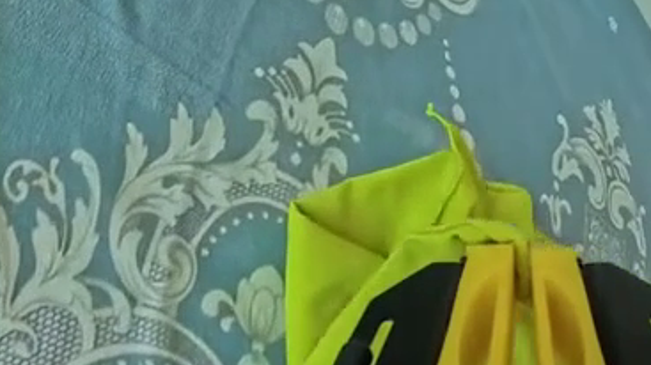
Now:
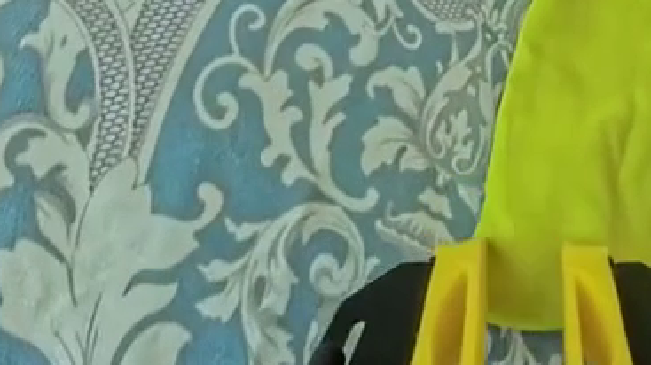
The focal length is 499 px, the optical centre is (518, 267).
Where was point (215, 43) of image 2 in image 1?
out of view
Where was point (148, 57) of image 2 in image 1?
out of view
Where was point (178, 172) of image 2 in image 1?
out of view
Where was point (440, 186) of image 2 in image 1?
out of view
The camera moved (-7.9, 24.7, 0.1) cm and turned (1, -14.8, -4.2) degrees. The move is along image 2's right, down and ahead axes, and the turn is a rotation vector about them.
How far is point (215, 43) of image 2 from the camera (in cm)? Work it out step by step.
Match in image 1: out of view, so can't triangulate
Estimated depth ≈ 16.5 cm
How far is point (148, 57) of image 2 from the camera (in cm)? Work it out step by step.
Match in image 1: out of view, so can't triangulate
Estimated depth ≈ 14.7 cm
